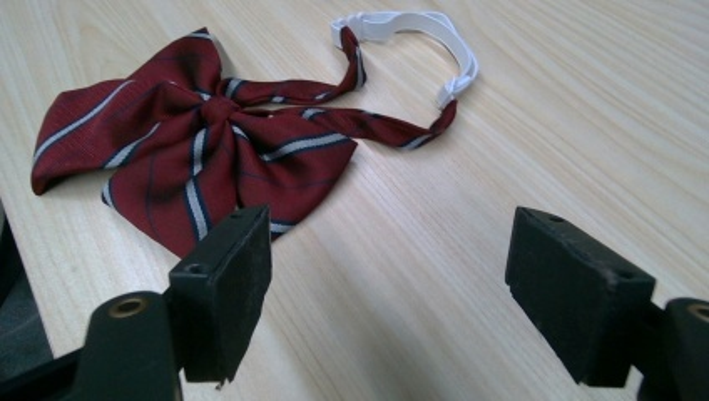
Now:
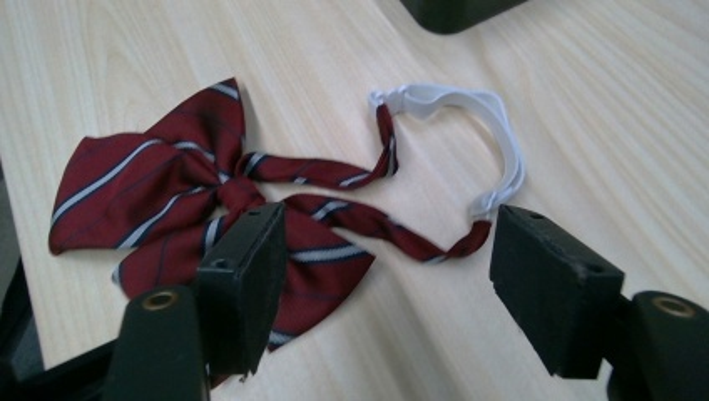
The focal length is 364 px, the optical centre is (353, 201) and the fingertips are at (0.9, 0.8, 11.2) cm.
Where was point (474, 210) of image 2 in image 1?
[440, 103]
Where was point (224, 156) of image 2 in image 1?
[205, 81]
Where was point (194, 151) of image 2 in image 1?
[174, 84]
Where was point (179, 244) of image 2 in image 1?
[167, 156]
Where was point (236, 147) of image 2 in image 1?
[215, 74]
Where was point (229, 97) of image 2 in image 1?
[204, 40]
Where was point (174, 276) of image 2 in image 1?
[165, 184]
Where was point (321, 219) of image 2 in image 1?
[303, 118]
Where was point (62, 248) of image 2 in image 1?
[46, 181]
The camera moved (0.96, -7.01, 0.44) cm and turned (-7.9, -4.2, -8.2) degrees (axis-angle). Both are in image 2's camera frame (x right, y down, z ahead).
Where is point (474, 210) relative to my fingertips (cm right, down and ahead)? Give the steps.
Same point in image 1: (440, 103)
Lens distortion: small
With the camera's turn undone = (440, 103) rotated by (7.9, 4.2, 8.2) degrees = (491, 61)
Disparity in y = 61 - 210 = -149 px
Pixels from centre = 61 - 201 = -140 px
Depth = (focal length * move down - pixels from centre * move ahead) / disparity = (364 * (-7.01) - (-140) * 0.44) / (-149) = (-2551.64 - (-61.6)) / (-149) = -2490.04 / (-149) = 16.7 cm
Right of the camera = (x - centre x) * depth / focal length = (474 - 353) * 16.7 / 364 = 5.6 cm
Down from the camera = (y - centre y) * depth / focal length = (210 - 201) * 16.7 / 364 = 0.4 cm
Offset = (right, down, depth) - fingertips = (5.6, 0.4, 16.7) - (0.9, 0.8, 11.2) = (4.7, -0.4, 5.5) cm
Between the fingers? no
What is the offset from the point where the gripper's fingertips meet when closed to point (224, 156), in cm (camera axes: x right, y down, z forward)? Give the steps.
Same point in image 1: (205, 81)
Lens distortion: small
With the camera's turn undone = (205, 81) rotated by (7.9, 4.2, 8.2) degrees = (250, 7)
Disparity in y = 7 - 156 = -149 px
Pixels from centre = 7 - 201 = -194 px
Depth = (focal length * move down - pixels from centre * move ahead) / disparity = (364 * (-7.01) - (-194) * 0.44) / (-149) = (-2551.64 - (-85.36)) / (-149) = -2466.28 / (-149) = 16.6 cm
Right of the camera = (x - centre x) * depth / focal length = (224 - 353) * 16.6 / 364 = -5.9 cm
Down from the camera = (y - centre y) * depth / focal length = (156 - 201) * 16.6 / 364 = -2.1 cm
Offset = (right, down, depth) - fingertips = (-5.9, -2.1, 16.6) - (0.9, 0.8, 11.2) = (-6.8, -2.9, 5.4) cm
Between the fingers? no
